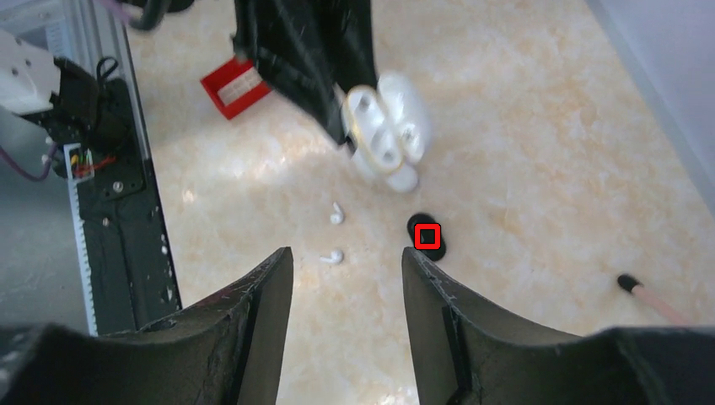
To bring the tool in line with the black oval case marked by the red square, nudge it right.
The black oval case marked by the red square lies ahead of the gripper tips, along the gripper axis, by 7 inches.
